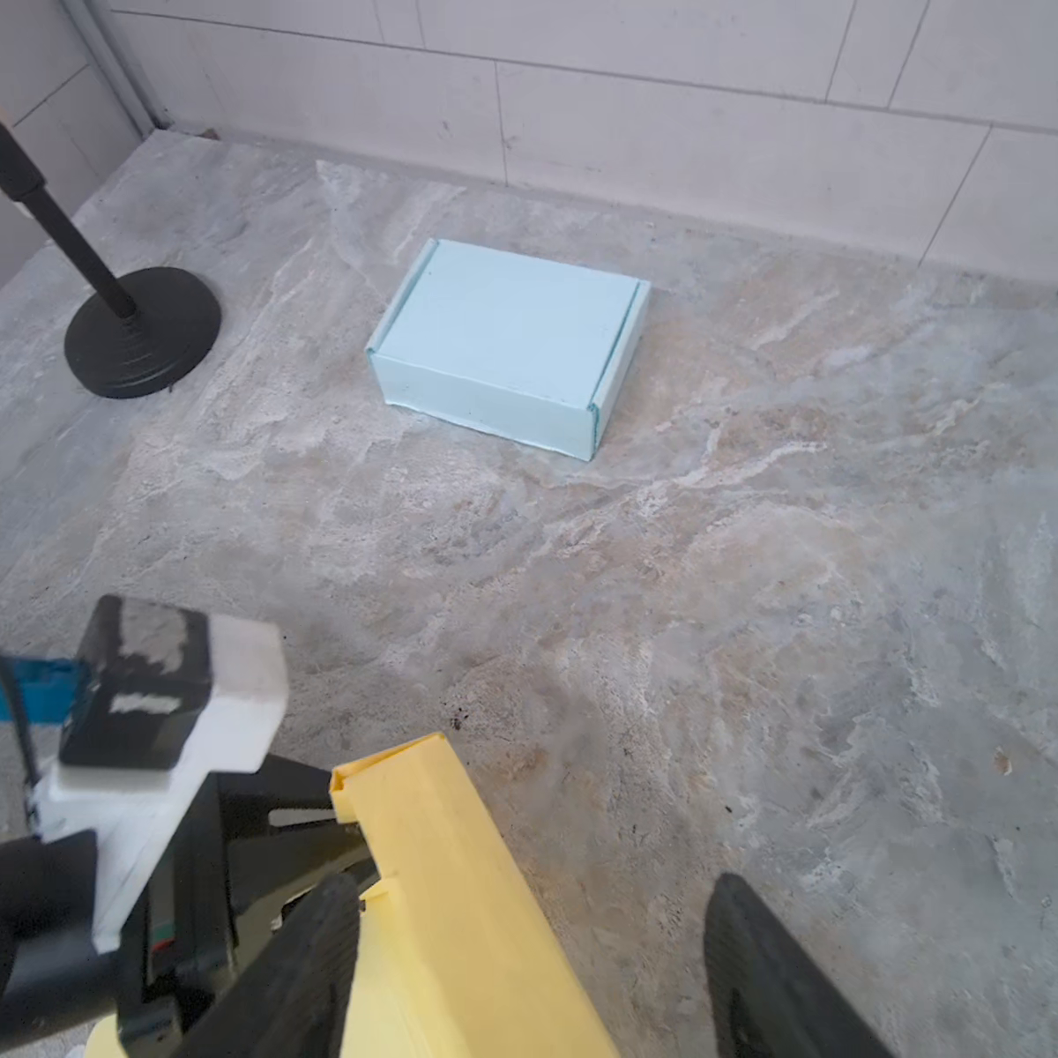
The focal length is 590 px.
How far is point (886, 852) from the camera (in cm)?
27.1
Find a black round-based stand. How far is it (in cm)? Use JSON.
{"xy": [130, 358], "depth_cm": 42.9}
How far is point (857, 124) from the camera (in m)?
0.389
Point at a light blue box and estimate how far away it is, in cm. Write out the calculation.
Position in the image: (506, 336)
Endpoints: (478, 429), (527, 256)
Apparent size = √((527 - 478)² + (429 - 256)²) = 180 px
Actual size ≈ 11.3 cm
Depth = focal length × actual size / apparent size = 590 × 11.3 / 180 = 37.0 cm
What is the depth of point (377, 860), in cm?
18.7
